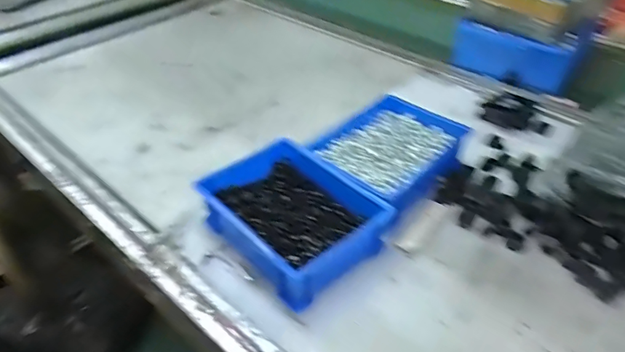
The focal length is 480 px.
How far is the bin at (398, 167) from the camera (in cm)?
65.4
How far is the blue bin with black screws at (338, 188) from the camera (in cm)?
56.9
